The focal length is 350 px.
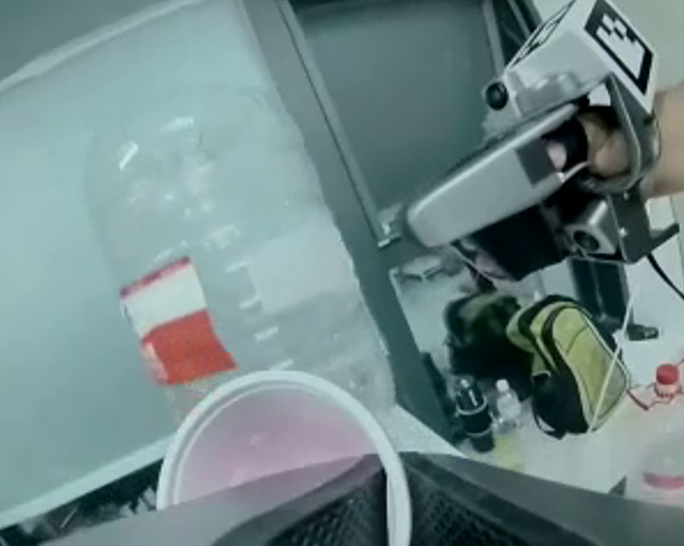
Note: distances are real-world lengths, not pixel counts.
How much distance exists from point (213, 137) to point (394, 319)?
71.0cm

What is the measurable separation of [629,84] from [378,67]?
1077mm

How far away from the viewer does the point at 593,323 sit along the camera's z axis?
87.1cm

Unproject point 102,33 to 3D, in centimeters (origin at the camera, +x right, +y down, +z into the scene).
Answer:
(-71.8, -70.5, 82.8)

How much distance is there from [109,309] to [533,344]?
1.198m

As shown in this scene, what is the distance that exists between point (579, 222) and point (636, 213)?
0.040 m

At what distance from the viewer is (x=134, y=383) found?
892mm

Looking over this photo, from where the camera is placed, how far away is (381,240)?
0.922 meters

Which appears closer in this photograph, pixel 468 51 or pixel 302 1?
pixel 302 1

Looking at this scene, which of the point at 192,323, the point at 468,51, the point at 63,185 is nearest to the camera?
the point at 192,323

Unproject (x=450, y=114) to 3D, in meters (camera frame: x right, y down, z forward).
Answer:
(0.367, -0.560, 1.124)

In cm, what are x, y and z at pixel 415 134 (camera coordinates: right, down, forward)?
(23.8, -46.4, 110.6)

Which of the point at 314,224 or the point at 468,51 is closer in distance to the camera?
the point at 314,224

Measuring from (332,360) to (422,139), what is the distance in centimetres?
98.8

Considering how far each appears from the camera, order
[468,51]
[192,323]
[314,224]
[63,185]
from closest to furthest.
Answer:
[192,323] → [314,224] → [63,185] → [468,51]

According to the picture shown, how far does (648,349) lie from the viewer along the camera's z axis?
37.36 inches

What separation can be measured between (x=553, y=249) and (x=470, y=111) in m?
1.138

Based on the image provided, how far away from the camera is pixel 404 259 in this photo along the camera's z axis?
952mm

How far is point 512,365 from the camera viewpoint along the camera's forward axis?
1047 mm

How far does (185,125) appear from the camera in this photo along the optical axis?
0.951 ft

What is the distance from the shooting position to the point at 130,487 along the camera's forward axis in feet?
3.064

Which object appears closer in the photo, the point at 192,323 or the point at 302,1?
the point at 192,323

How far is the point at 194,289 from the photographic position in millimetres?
265
